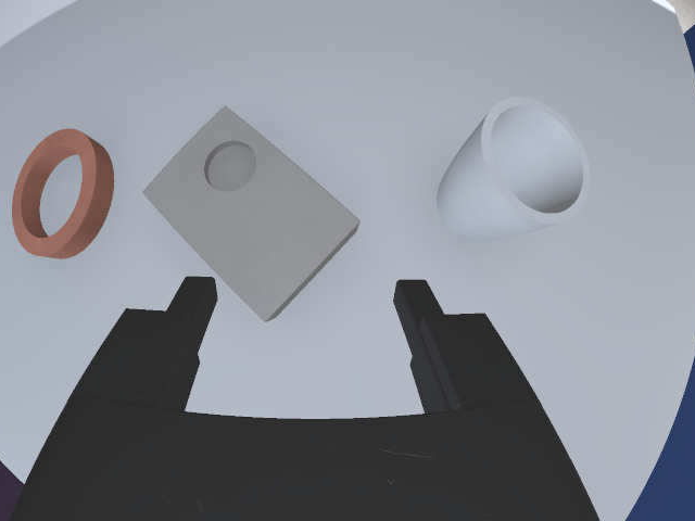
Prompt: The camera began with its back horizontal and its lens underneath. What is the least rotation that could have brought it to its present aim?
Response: 6°

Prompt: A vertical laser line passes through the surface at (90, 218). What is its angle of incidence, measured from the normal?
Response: 89°

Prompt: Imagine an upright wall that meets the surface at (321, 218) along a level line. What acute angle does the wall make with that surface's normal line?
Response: 0°

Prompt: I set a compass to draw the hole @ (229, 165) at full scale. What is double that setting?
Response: 0.032 m

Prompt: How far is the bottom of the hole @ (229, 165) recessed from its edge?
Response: 0.007 m

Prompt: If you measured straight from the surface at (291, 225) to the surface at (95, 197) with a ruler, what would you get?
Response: 0.148 m

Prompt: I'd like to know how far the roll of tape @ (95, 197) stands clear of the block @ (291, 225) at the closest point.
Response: 0.050 m

